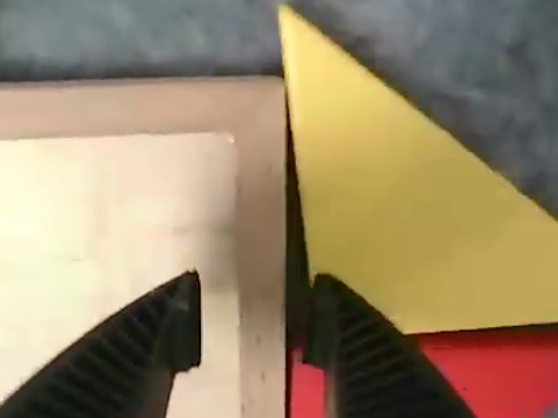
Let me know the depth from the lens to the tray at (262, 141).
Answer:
Its depth is about 12.1 cm.
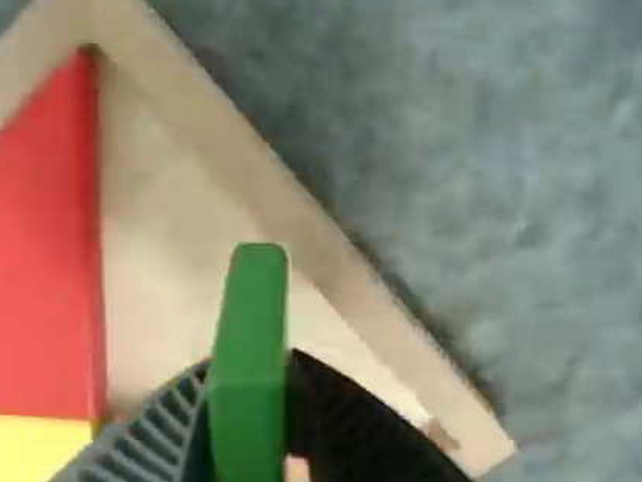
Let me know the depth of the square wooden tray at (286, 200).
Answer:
Its depth is about 12.4 cm.
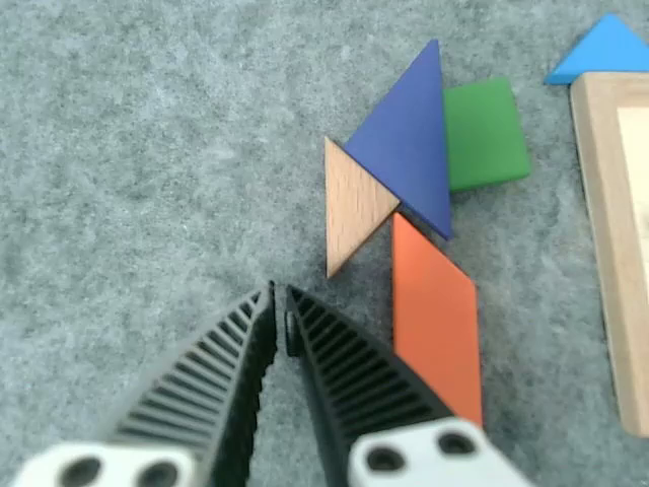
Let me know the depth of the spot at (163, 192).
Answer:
Its depth is about 14.5 cm.
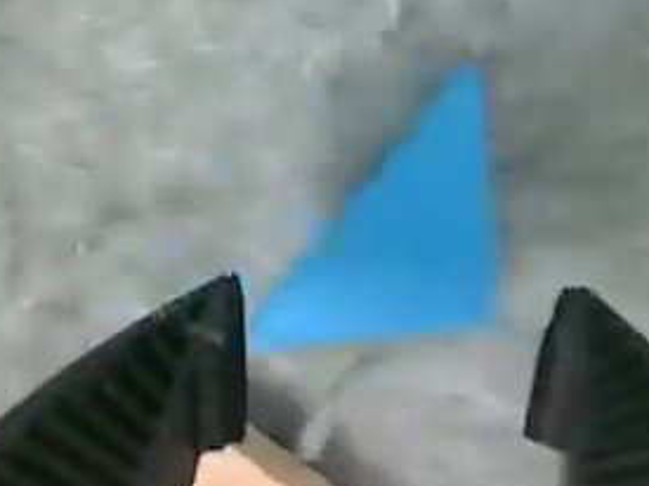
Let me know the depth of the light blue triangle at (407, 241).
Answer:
Its depth is about 15.4 cm.
